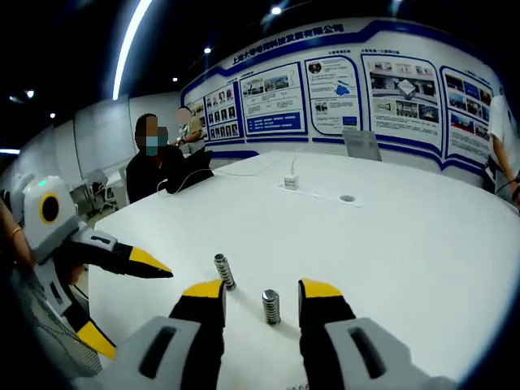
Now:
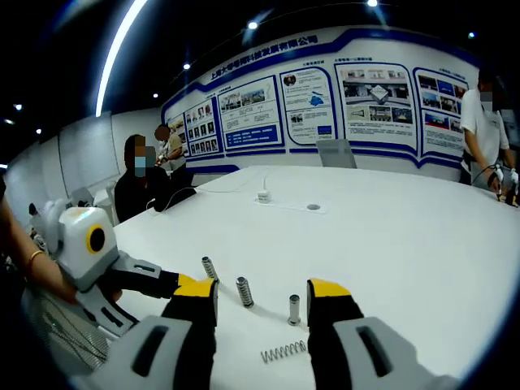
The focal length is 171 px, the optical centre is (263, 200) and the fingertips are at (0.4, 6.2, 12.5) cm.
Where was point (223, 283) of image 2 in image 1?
[237, 286]
